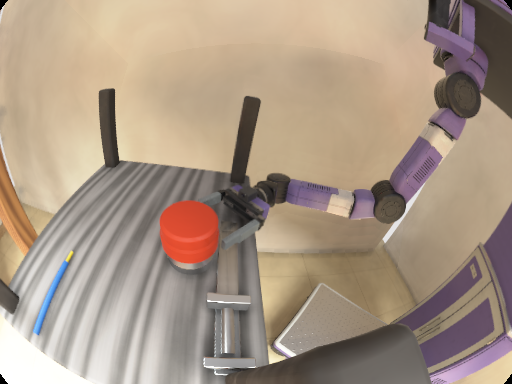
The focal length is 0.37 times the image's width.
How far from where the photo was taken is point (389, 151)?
100.7 cm

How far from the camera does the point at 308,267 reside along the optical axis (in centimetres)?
137.2

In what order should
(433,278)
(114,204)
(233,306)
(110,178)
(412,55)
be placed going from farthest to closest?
(433,278) → (412,55) → (110,178) → (114,204) → (233,306)

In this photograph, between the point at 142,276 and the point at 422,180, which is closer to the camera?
the point at 142,276

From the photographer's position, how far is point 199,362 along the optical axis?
0.197 m

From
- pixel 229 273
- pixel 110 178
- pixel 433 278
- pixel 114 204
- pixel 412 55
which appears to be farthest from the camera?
pixel 433 278

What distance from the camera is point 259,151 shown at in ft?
3.166

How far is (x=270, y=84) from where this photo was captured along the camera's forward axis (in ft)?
2.542

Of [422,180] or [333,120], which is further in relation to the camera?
[333,120]

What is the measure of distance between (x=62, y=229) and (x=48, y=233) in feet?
0.165

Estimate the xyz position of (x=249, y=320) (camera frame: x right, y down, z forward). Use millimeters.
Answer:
(-11, 226, 279)

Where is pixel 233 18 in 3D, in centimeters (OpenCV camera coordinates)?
(-9.9, -76.2, 57.9)

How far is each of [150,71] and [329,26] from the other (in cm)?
87.8

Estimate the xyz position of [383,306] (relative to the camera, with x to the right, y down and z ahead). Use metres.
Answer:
(1.037, 0.932, 1.093)

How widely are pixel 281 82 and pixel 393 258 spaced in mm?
1959

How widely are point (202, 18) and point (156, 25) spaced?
0.222 m

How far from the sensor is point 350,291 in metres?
1.213

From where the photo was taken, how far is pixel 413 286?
1189mm

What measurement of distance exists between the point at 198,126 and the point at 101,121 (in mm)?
475

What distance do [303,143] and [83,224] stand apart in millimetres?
988

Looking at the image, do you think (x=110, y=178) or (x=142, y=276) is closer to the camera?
(x=142, y=276)

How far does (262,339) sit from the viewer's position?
252 millimetres

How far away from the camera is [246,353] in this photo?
0.741 ft
